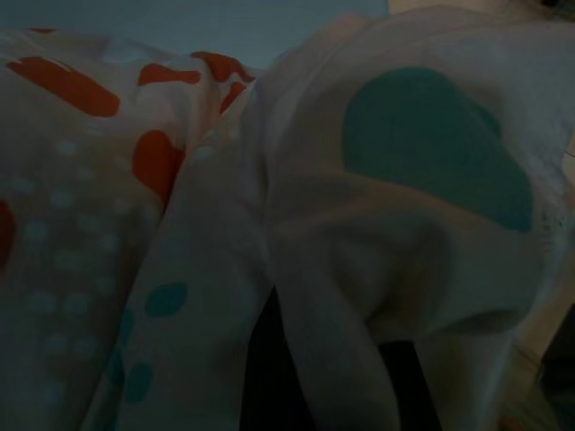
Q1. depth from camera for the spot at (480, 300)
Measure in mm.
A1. About 67 mm from the camera.

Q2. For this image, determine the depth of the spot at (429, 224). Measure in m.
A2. 0.064 m or so.

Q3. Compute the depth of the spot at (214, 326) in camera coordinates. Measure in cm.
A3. I'd say 8.7 cm.

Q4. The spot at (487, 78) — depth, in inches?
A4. That's 3.5 in.

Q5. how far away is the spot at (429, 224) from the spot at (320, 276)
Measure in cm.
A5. Around 2.1 cm.

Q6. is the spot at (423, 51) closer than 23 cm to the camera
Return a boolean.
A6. True

